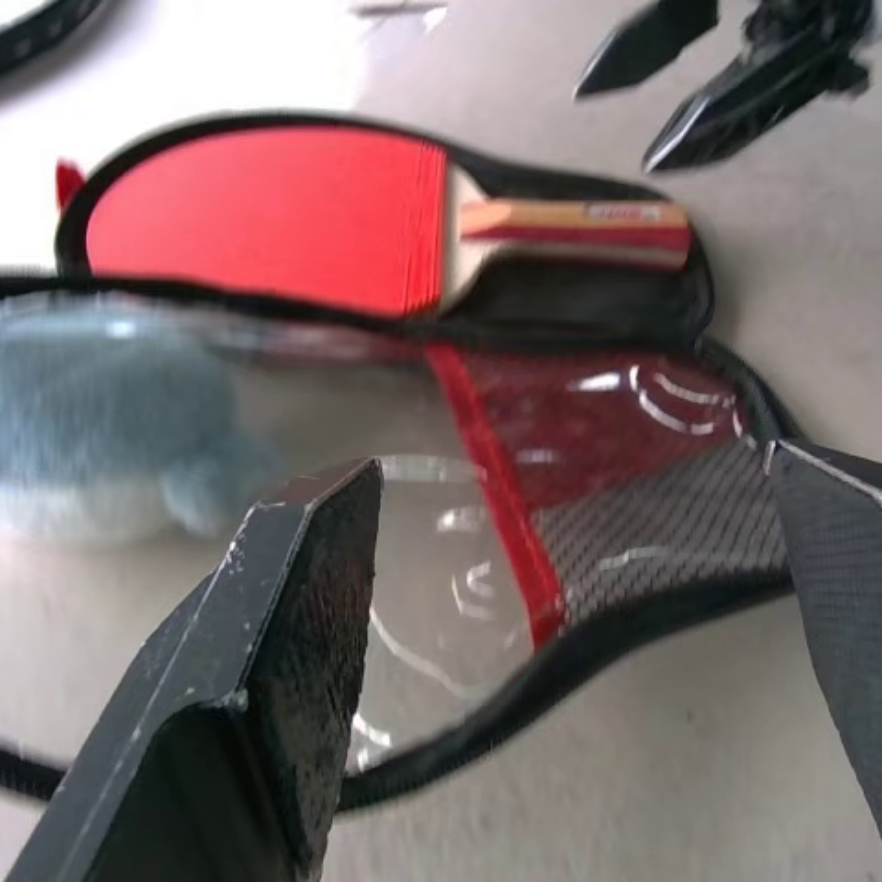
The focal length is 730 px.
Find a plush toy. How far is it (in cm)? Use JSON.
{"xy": [79, 421], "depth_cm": 17.6}
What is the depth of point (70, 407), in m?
0.174
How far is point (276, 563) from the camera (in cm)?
6.8
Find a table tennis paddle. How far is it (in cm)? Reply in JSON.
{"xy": [337, 215], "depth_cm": 29.6}
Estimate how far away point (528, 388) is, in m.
0.252
